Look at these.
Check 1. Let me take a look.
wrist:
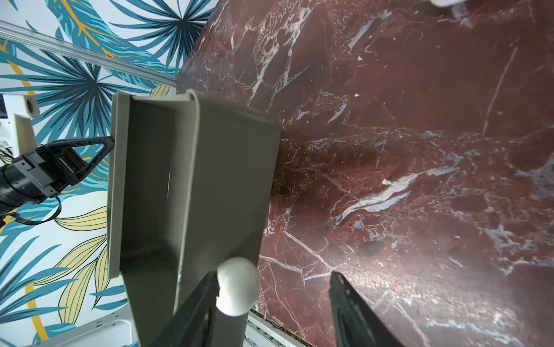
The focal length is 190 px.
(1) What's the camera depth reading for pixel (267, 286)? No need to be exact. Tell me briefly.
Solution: Around 343 millimeters.
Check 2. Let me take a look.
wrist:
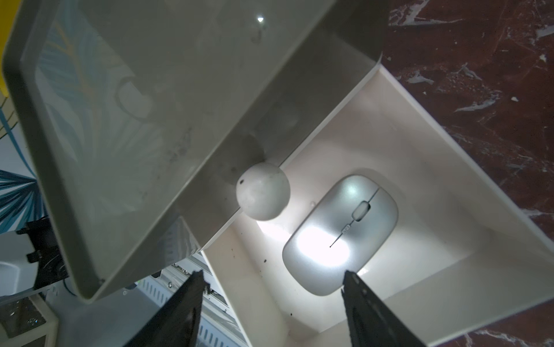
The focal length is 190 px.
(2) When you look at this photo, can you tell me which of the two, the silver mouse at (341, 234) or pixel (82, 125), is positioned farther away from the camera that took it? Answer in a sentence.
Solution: The more distant is the silver mouse at (341, 234).
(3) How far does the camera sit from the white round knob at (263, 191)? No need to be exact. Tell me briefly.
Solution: Depth: 89 millimeters.
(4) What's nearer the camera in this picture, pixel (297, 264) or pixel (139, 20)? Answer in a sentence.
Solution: The closer one is pixel (139, 20).
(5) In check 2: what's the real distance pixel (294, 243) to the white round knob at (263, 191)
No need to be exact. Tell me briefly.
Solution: approx 118 millimeters
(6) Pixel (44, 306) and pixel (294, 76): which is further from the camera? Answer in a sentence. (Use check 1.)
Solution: The farther one is pixel (44, 306).
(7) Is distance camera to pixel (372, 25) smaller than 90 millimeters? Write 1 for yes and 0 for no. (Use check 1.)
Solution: 0
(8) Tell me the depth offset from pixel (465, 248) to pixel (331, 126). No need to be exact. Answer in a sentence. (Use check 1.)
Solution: Pixel (331, 126) sits 96 millimeters further back.
